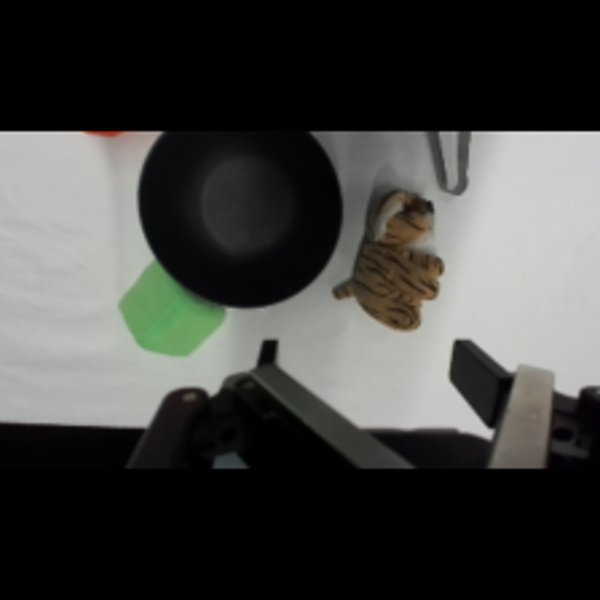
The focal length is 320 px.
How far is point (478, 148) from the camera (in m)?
0.336
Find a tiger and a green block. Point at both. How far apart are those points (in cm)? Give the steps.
Tiger: at (392, 274), depth ≈ 31.6 cm
Green block: at (167, 312), depth ≈ 33.5 cm
Offset across the image ≈ 23.0 cm
Depth offset = 33.5 − 31.6 = 1.9 cm
Straight-line distance = √(offset across the image² + depth offset²) = √(23.0² + 1.9²) = 23.1 cm
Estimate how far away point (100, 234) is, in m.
0.345
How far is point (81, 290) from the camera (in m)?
0.367
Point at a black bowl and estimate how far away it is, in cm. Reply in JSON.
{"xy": [242, 215], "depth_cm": 34.5}
